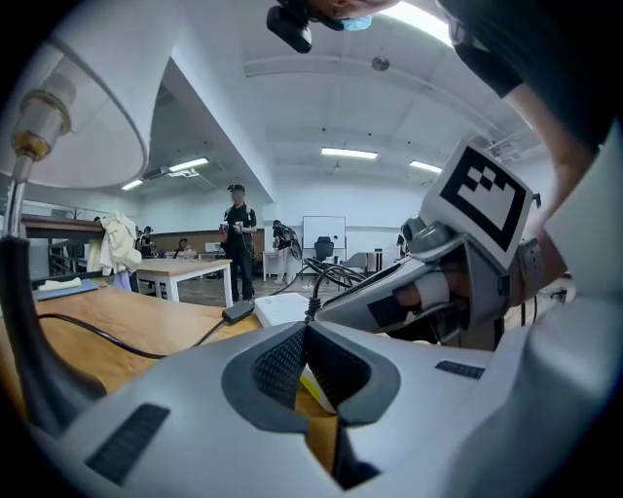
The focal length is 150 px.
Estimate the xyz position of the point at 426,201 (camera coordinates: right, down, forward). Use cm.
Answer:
(9.1, -3.7, 9.3)

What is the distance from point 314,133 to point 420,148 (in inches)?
109.89

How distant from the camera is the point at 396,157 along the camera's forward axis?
3264 millimetres

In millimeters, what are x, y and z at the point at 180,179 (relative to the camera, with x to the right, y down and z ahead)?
(-3778, -2064, 3269)

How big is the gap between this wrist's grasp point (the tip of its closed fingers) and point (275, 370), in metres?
0.053

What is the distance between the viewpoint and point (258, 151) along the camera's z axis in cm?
234.1

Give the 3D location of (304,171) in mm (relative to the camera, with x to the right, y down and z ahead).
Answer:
(-139, -2226, 3916)

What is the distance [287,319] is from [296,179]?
4299 millimetres

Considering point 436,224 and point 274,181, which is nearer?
point 436,224

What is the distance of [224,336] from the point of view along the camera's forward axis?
17.2 cm

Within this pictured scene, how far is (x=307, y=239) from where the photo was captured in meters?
3.985

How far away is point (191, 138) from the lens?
87.81 inches

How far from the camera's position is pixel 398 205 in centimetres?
407.5

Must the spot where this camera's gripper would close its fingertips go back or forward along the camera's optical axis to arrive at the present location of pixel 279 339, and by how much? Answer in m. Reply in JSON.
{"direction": "back", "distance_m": 0.032}

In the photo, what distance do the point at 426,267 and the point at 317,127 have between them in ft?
12.127

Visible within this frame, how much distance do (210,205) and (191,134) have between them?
6.980 ft

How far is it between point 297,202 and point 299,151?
4.421 ft

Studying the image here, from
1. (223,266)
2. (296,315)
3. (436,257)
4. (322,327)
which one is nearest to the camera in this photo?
(436,257)

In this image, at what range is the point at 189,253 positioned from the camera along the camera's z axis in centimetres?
365.2

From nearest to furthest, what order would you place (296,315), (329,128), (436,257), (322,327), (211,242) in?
(436,257)
(322,327)
(296,315)
(329,128)
(211,242)

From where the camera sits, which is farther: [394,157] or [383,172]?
[383,172]

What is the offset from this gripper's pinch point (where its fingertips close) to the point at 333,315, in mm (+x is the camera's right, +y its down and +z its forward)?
(11, -1, 0)

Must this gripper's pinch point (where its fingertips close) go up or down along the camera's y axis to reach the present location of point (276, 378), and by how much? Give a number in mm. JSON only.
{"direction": "down", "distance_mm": 18}

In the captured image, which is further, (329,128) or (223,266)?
(329,128)

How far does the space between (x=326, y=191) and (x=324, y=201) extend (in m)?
0.325

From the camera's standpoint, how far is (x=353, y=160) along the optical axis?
354.8 centimetres

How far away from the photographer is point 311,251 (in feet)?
13.144
